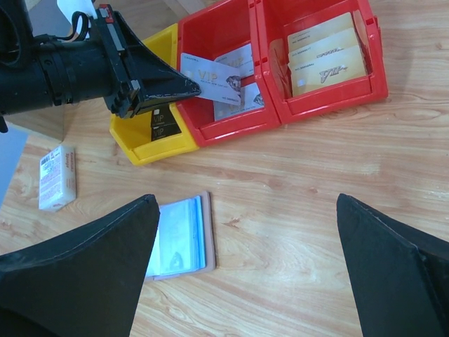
Is it false that the pink-and-white packet at x=58, y=176 sits right of the photo's centre? Format: JSON
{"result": "yes"}

Does the left side of the frame lie nearer to the pink-and-white packet at x=58, y=176 than the right side does? Format: JSON
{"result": "yes"}

